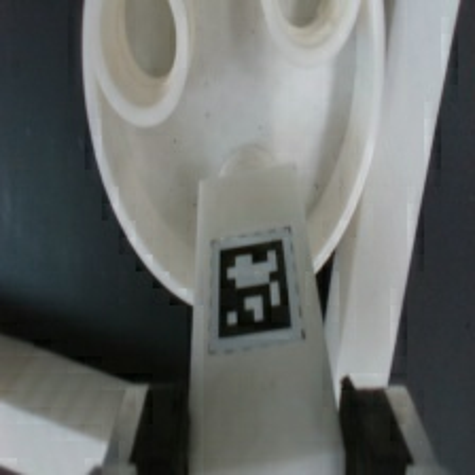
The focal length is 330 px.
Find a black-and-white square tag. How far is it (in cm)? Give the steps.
Position in the image: (255, 285)
Edges: (213, 294), (295, 285)
Apparent size = sqrt((295 - 213)**2 + (294 - 285)**2) = 82 px
Physical size ~ 2.1 cm
Distance from the camera = focal length * physical size / apparent size = 330 * 2.1 / 82 = 8.5 cm
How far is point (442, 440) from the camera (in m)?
0.170
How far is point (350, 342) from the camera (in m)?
0.136
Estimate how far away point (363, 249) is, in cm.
13.0
